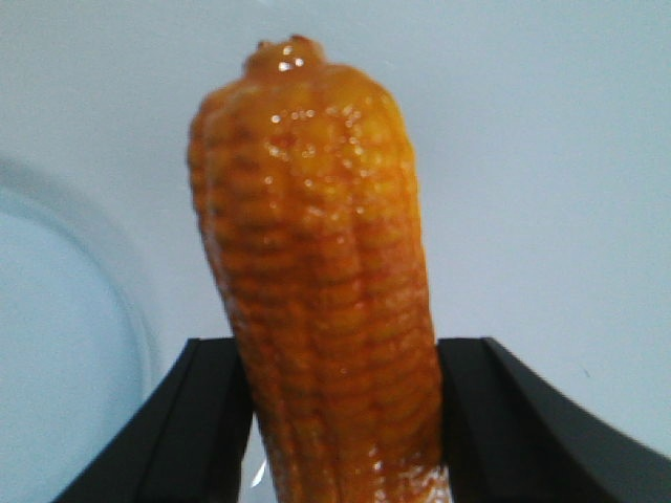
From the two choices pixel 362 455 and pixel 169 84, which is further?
pixel 169 84

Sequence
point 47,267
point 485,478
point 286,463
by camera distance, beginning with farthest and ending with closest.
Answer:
point 47,267 > point 286,463 > point 485,478

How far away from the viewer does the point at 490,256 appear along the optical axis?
0.864ft

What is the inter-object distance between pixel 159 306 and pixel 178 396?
0.172 m

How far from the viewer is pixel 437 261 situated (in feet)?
0.858

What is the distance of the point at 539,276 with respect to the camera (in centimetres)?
26.5

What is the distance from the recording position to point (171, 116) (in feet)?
0.829

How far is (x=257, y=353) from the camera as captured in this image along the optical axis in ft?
0.301

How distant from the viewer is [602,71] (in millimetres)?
266

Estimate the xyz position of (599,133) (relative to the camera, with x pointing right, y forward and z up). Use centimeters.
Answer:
(13.7, 26.6, 5.4)

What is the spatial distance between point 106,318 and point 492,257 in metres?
0.193

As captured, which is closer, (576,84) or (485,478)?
(485,478)

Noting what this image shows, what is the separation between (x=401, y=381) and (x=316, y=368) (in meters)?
0.016

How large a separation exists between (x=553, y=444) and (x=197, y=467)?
0.171 feet

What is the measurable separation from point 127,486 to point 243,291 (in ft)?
0.107

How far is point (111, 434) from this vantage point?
252 mm

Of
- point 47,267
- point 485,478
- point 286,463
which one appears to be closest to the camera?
point 485,478

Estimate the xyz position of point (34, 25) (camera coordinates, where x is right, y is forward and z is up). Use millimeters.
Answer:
(-142, 248, 102)

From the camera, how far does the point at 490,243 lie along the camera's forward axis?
0.863 ft

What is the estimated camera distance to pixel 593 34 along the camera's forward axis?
0.265 m

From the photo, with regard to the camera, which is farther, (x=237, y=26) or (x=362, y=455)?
(x=237, y=26)

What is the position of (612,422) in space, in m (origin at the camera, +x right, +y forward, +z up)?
(0.145, 0.268, -0.094)

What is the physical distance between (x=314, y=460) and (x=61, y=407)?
0.205m
